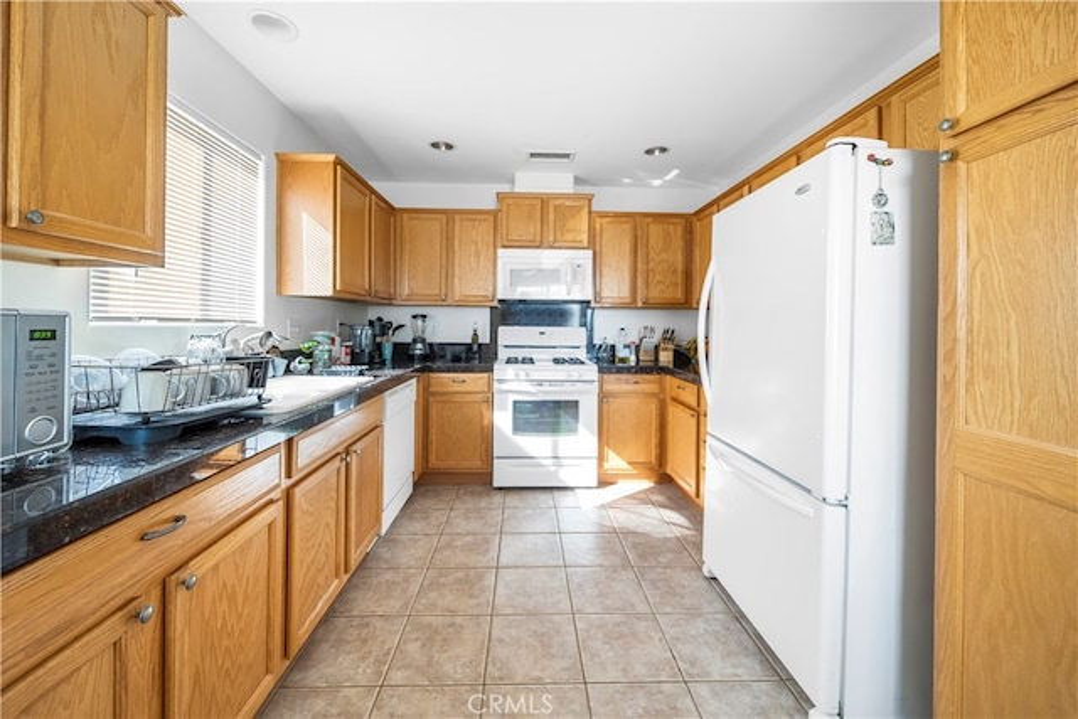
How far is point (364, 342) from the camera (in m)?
3.43
